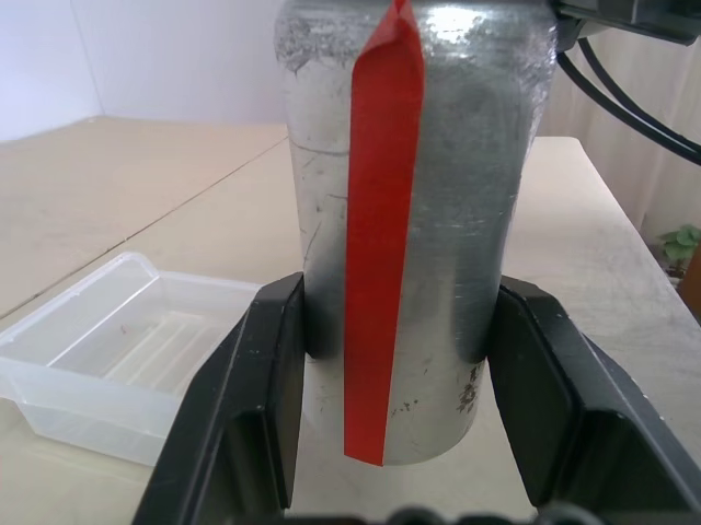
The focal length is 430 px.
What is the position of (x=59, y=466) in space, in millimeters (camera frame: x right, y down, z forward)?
(-118, 82, 169)

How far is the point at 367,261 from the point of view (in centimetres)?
7.3

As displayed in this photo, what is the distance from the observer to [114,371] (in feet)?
0.686

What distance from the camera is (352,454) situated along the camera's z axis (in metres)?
0.096

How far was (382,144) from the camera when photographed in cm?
6.5

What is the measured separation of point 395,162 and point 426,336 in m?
0.033

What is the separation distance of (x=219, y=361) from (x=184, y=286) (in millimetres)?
195

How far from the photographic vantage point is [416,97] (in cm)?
6.3

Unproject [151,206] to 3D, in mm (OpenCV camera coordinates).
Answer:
(-200, -54, 420)

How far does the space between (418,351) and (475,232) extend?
0.025 metres

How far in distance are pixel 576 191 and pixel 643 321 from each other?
0.220 metres

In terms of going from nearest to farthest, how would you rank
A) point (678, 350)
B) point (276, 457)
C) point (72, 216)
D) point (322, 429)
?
point (276, 457)
point (322, 429)
point (678, 350)
point (72, 216)

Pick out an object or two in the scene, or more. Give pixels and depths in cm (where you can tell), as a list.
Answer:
- clear plastic box (111, 361)
- silvery-grey jar (412, 218): 6.9 cm

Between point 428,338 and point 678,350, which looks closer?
point 428,338

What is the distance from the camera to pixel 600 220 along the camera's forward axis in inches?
14.42

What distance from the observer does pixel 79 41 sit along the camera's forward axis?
746 mm

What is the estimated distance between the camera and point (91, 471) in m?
0.166

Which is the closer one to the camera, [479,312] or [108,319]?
[479,312]
